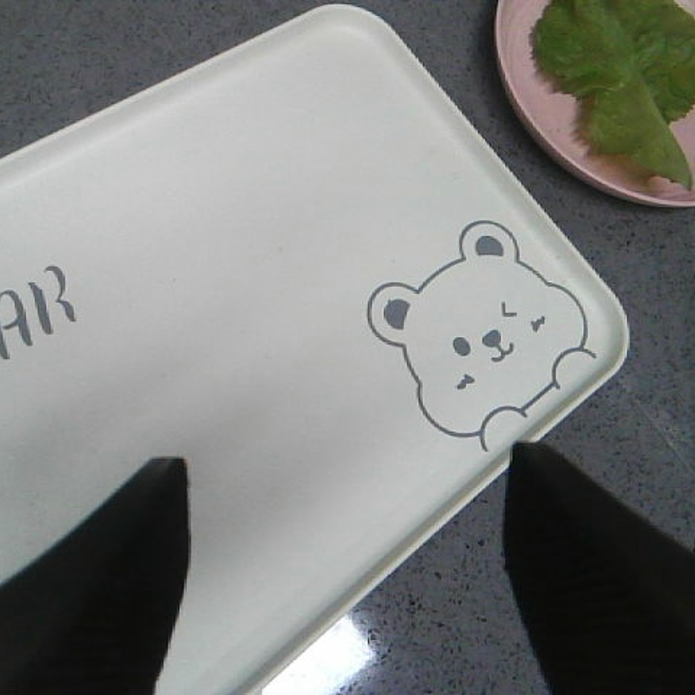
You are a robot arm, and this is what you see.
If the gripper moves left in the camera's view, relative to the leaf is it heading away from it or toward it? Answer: Away from it
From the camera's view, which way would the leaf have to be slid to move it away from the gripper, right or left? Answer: Right
